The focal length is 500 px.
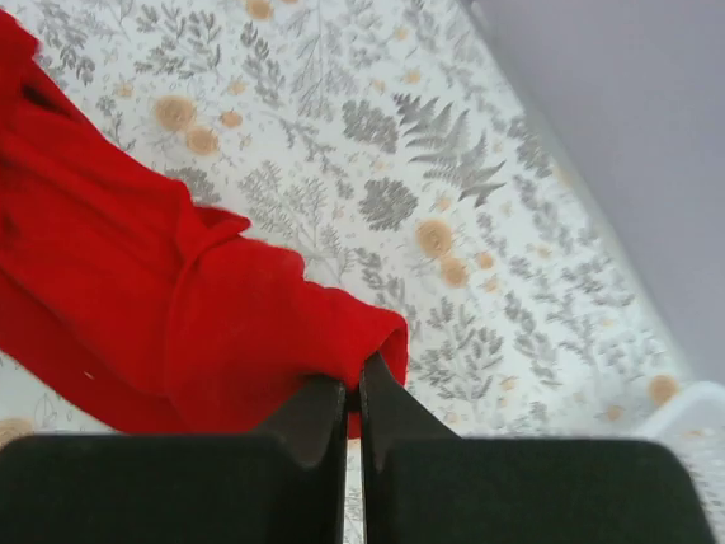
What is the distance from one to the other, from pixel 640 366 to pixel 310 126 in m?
0.427

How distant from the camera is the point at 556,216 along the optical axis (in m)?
0.551

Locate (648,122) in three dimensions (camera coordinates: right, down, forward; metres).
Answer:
(0.281, -0.147, 0.491)

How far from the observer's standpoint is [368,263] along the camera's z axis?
0.491 meters

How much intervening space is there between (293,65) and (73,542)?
566 mm

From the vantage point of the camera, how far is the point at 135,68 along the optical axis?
0.501m

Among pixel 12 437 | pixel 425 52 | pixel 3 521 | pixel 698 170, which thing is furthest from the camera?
pixel 425 52

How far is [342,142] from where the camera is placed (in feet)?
1.718

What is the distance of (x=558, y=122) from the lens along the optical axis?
590 mm

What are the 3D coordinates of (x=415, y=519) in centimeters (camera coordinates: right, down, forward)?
(0.3, 1.6, 3.1)

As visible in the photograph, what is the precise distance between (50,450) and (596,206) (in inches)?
24.25

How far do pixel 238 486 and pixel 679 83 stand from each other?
0.544 m

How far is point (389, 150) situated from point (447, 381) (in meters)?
0.246

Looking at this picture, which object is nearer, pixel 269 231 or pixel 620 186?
pixel 269 231

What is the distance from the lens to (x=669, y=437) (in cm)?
47.7

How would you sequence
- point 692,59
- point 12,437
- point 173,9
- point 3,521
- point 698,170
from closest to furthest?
point 3,521 < point 12,437 < point 692,59 < point 698,170 < point 173,9

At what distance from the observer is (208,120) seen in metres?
0.501

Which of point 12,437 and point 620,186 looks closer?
point 12,437

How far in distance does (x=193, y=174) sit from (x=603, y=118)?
429 millimetres

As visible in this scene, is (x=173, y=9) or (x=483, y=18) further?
(x=483, y=18)

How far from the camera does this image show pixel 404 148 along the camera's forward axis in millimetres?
537

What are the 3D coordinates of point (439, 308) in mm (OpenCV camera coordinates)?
(76, 36, 493)

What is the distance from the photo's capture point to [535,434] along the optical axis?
475 millimetres
